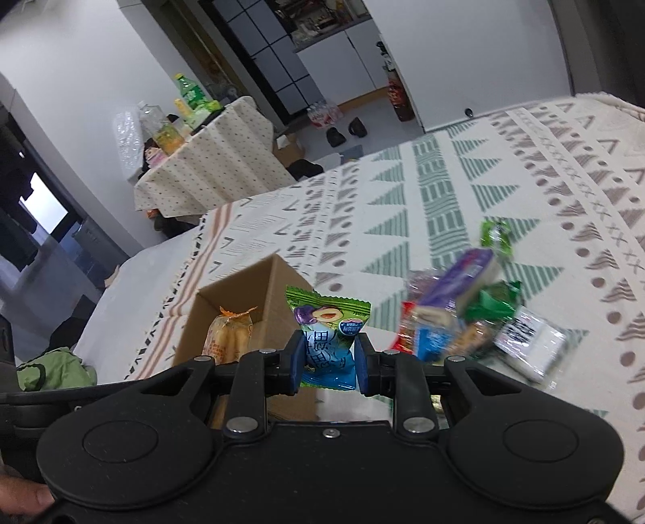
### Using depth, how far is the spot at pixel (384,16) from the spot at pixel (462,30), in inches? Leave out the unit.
14.8

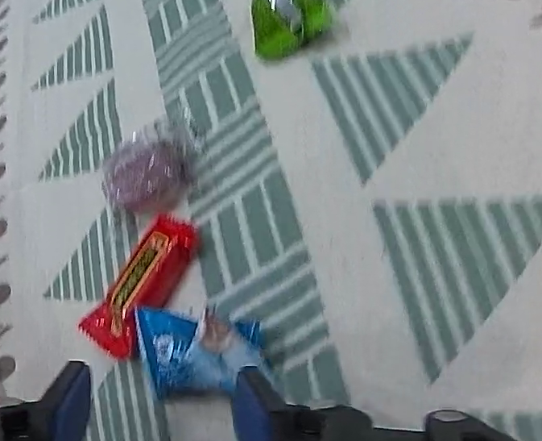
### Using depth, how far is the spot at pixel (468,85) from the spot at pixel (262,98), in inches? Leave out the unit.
3.9

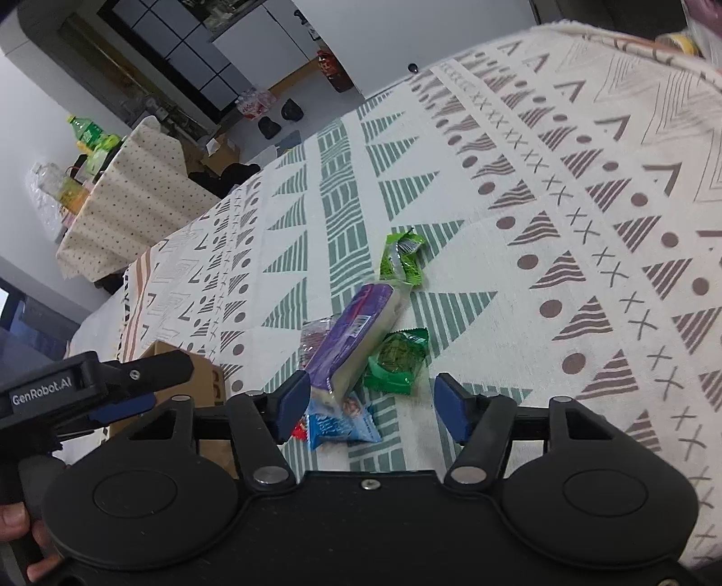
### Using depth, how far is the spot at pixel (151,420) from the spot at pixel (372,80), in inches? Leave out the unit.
61.4

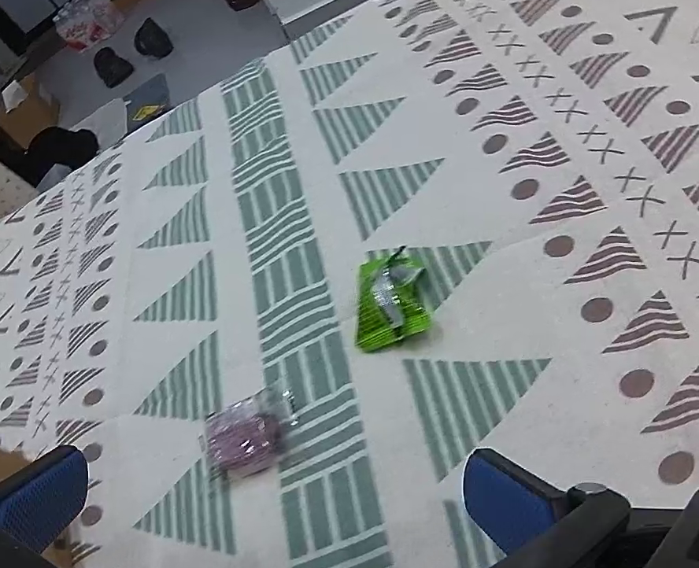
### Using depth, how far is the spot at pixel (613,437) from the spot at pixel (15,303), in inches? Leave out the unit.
21.9

